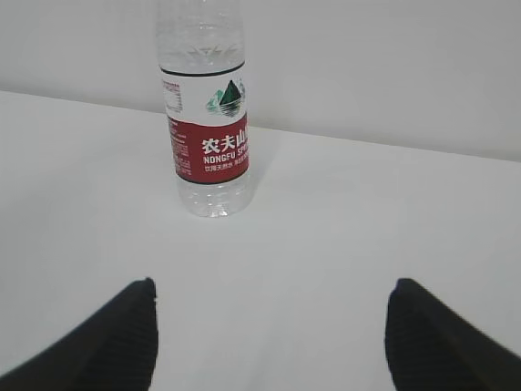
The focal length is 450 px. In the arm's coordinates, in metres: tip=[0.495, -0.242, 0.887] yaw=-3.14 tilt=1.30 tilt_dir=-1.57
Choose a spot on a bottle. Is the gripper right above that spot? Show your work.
Bottle: at (200, 32)
Going straight down, the gripper lands: below the picture
Gap right in the picture: about -0.044 m
Gap up in the picture: about 0.231 m
Picture right, in the arm's axes = (cos(yaw), sin(yaw)) = (cos(-3.14), sin(-3.14)) = (-1.000, -0.002)
Picture up, in the arm's axes = (-sin(yaw), cos(yaw)) = (0.002, -1.000)
Move = gap right * picture right + gap up * picture up = -0.044 * (-1.000, -0.002) + 0.231 * (0.002, -1.000) = (0.044, -0.231) m
Target = tip + move = (0.495, -0.242) + (0.044, -0.231) = (0.539, -0.473) m
Distance to move = sqrt(0.044^2 + (-0.231)^2) = 0.235 m
Lined up (within 0.02 m)? 0.235 >= 0.02, so no
